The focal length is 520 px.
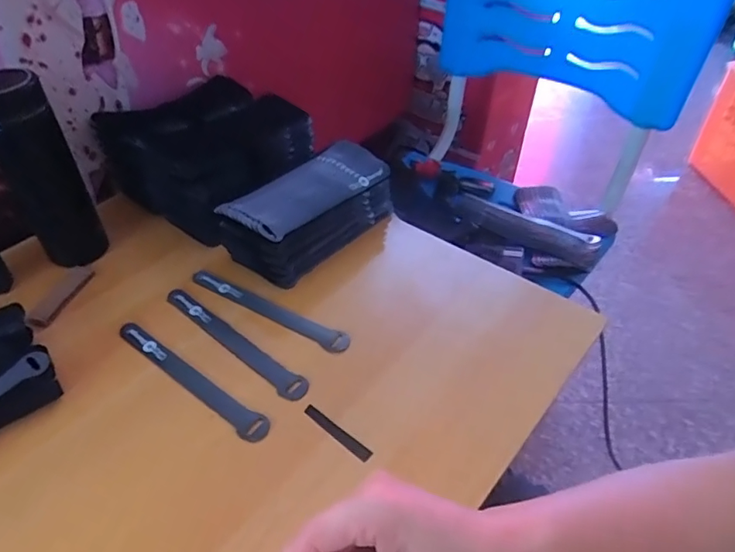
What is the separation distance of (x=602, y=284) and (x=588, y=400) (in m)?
0.554

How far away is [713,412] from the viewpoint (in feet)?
4.239

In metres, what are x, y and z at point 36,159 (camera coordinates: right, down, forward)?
(-0.366, -0.128, 0.545)

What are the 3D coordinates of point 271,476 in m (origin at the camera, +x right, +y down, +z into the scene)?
(-0.081, 0.167, 0.426)

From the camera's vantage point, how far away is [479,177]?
1.003m

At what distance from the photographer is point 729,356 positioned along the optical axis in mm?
1544

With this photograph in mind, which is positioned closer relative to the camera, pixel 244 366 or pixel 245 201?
pixel 244 366

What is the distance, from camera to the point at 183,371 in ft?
1.591

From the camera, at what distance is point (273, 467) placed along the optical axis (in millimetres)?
429

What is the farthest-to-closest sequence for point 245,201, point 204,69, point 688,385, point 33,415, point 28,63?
point 688,385 > point 204,69 > point 28,63 > point 245,201 > point 33,415

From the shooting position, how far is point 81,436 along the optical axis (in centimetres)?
44.8

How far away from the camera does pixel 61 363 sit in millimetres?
489

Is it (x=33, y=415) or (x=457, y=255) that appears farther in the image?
(x=457, y=255)

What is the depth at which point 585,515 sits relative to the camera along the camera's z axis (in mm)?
310

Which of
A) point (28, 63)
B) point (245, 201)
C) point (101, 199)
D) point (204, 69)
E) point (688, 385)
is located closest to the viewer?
point (245, 201)

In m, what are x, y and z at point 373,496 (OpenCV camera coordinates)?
(0.003, 0.110, 0.258)

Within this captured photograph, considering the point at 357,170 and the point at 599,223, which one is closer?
the point at 357,170

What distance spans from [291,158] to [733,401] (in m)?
1.282

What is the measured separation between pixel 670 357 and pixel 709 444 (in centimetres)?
28.1

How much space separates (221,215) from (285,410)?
22.5 centimetres

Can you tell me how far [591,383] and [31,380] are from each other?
111.9 centimetres

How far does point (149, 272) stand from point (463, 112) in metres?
1.027

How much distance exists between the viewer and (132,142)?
602mm
